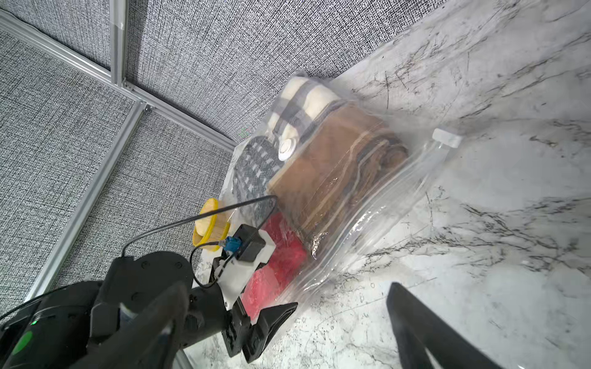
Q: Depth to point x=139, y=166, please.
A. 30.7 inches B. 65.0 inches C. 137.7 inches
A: A. 30.7 inches
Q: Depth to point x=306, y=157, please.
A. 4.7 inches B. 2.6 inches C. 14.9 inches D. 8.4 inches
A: C. 14.9 inches
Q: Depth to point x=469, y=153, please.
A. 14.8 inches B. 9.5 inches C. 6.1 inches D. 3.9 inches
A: B. 9.5 inches
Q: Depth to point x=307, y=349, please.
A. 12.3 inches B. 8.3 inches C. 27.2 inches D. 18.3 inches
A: A. 12.3 inches
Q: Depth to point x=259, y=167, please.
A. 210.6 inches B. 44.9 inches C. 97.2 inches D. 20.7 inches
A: D. 20.7 inches
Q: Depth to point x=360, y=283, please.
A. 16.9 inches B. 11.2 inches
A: B. 11.2 inches
